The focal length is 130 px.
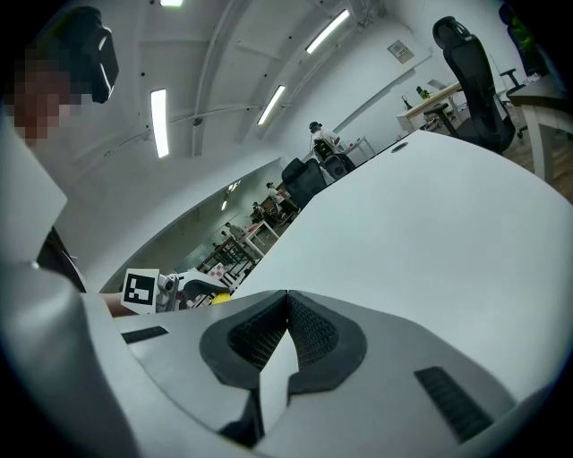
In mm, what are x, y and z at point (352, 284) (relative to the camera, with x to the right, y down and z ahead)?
(71, 66, 134)

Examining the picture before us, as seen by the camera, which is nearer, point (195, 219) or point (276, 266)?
point (276, 266)

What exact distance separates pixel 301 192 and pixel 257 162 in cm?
355.2

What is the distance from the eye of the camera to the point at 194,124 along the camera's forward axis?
5.697ft

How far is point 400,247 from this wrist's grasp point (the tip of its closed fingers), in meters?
0.132

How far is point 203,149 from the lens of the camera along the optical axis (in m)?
3.276

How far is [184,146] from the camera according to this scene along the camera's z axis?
8.913ft

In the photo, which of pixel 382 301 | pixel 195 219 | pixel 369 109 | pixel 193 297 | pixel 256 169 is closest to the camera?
pixel 382 301

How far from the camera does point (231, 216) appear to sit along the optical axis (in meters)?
5.511

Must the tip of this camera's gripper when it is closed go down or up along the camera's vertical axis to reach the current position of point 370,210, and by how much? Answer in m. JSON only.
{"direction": "up", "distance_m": 0.077}

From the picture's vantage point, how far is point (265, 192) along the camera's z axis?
18.985 ft

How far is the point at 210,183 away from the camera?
3.341 metres

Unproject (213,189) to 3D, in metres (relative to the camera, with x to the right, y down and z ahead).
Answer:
(-2.011, -0.948, 3.358)

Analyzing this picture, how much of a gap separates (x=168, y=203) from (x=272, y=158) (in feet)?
12.201

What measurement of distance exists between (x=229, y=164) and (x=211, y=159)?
55.1 cm

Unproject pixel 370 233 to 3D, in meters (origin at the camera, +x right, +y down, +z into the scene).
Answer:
(0.119, 0.014, 0.178)

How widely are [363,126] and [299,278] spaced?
444.7cm

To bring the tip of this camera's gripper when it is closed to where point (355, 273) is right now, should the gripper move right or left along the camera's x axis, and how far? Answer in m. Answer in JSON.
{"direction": "right", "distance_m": 0.086}

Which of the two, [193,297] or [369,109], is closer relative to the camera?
[193,297]

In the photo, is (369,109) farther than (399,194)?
Yes

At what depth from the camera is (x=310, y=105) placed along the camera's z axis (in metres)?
3.284

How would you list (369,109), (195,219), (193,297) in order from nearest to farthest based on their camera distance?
(193,297), (369,109), (195,219)

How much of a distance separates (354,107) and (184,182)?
192.57 inches

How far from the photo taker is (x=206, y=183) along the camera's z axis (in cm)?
327.2

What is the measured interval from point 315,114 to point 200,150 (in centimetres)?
350.0

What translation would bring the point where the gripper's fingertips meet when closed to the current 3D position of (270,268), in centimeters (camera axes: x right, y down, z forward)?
(-3.8, 6.5, 24.0)

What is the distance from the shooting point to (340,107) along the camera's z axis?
293.7 cm
